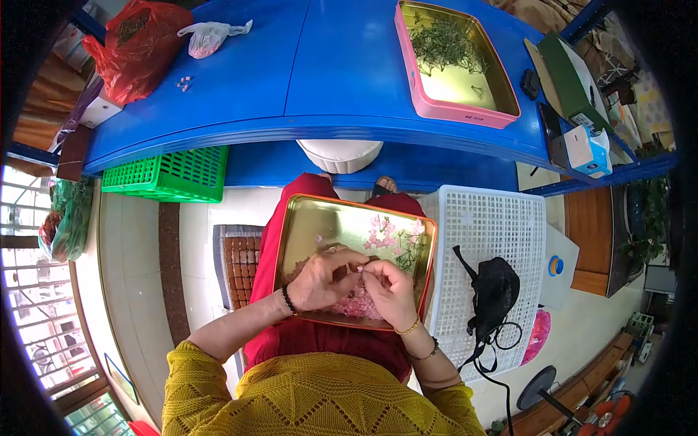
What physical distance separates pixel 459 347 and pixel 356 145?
0.701 metres

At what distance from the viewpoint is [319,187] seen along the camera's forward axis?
0.438 m

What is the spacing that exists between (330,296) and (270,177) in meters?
0.761

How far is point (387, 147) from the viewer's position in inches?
32.24

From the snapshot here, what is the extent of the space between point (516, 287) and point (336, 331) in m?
0.491

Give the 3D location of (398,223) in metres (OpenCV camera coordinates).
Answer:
(0.096, 0.007, 0.386)

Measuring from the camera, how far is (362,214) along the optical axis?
0.382m

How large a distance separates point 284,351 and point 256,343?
0.101 metres

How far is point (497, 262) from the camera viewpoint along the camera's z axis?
0.487 metres

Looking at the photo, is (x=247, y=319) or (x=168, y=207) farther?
(x=168, y=207)

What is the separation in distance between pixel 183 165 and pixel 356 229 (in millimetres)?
627

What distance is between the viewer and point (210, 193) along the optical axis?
78.9 centimetres

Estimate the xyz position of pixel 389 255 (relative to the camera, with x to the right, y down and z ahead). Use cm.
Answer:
(8.2, 6.3, 38.7)

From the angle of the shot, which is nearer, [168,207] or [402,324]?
[402,324]

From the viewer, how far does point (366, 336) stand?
1.148 feet

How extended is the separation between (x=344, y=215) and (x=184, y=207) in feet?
3.460

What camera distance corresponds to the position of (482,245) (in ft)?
1.813

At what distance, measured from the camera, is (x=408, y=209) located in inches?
18.54

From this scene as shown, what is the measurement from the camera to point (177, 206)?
0.975 meters

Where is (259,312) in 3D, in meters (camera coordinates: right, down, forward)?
(-0.116, 0.129, 0.275)
